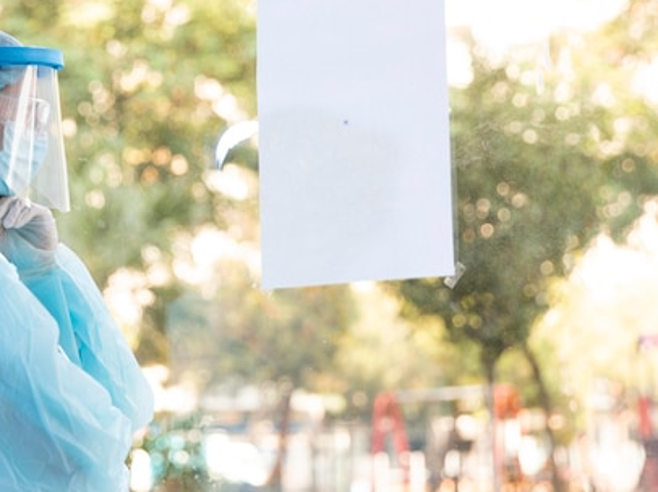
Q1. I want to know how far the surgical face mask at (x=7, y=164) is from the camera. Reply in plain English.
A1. Measured from the camera, the surgical face mask at (x=7, y=164) is 2.65 m away.

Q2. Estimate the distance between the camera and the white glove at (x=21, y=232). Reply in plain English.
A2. Looking through the camera, the white glove at (x=21, y=232) is about 2.68 m away.

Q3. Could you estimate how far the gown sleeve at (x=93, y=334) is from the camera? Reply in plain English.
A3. Along the camera's viewing axis, the gown sleeve at (x=93, y=334) is 2.69 m out.

